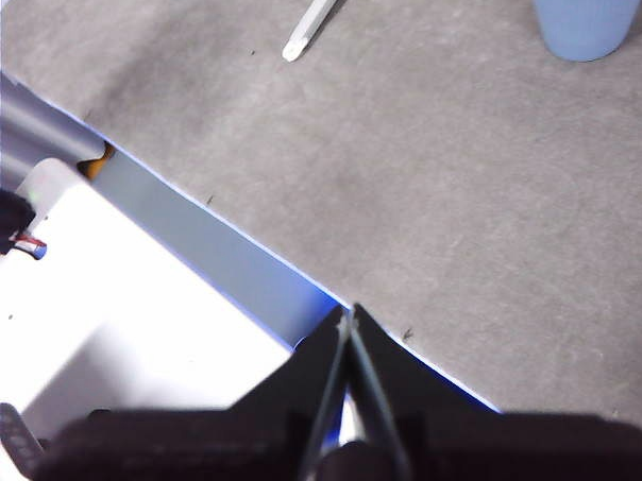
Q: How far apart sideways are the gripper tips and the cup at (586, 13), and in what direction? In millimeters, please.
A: 145 to the right
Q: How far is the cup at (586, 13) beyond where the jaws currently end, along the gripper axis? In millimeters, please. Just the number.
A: 204
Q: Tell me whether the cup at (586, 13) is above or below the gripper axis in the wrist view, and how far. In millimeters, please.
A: 87 up
